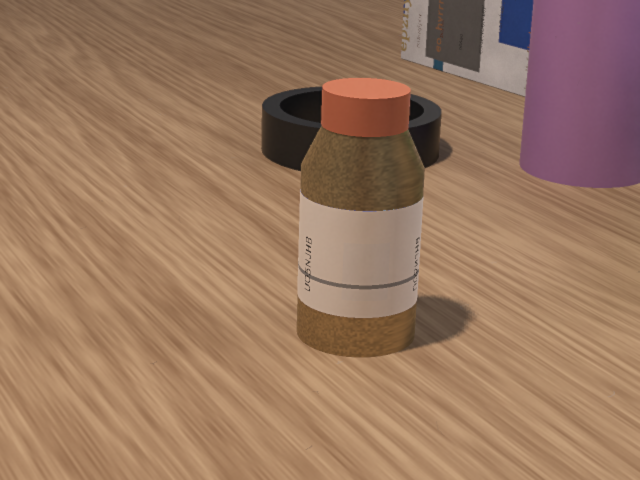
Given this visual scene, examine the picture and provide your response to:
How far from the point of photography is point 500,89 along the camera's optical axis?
839mm

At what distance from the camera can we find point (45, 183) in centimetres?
62.7

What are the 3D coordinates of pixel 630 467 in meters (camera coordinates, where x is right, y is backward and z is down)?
(0.092, -0.389, 0.068)

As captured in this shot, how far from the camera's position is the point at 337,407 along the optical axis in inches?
16.52

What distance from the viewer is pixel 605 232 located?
1.924 feet

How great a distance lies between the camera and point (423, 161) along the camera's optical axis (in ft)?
2.189

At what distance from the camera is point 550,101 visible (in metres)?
0.645

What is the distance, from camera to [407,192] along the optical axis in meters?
0.441

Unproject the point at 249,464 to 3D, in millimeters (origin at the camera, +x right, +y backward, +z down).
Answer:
(-21, -384, 66)

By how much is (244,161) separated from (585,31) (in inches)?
7.17

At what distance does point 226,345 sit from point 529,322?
11.5 cm

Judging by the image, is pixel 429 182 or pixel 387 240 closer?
pixel 387 240

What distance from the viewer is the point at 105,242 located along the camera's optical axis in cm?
55.4

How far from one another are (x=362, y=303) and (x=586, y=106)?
0.236 m

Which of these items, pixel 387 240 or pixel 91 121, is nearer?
pixel 387 240

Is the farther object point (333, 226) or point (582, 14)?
point (582, 14)

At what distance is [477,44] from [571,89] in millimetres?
220
